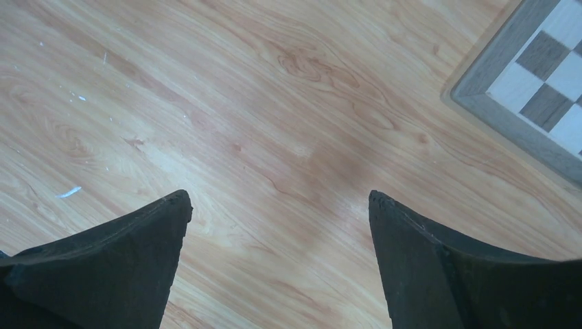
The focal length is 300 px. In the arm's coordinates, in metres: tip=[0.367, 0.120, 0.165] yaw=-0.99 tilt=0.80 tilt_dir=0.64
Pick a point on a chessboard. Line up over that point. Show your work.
Chessboard: at (518, 88)
Spot straight below the gripper: (293, 168)
Gap right in the image ≈ 0.194 m
Gap up in the image ≈ 0.069 m
Image right, in the arm's axes = (cos(yaw), sin(yaw)) = (cos(-0.99), sin(-0.99)) = (0.549, -0.836)
Image up, in the arm's axes = (-sin(yaw), cos(yaw)) = (0.836, 0.549)
Move = gap right * image right + gap up * image up = 0.194 * (0.549, -0.836) + 0.069 * (0.836, 0.549) = (0.164, -0.124) m
Target = tip + move = (0.367, 0.120) + (0.164, -0.124) = (0.531, -0.004) m
Length of the move = sqrt(0.164^2 + (-0.124)^2) = 0.206 m
Lined up to begin with (within 0.02 m)? 0.206 >= 0.02, so no
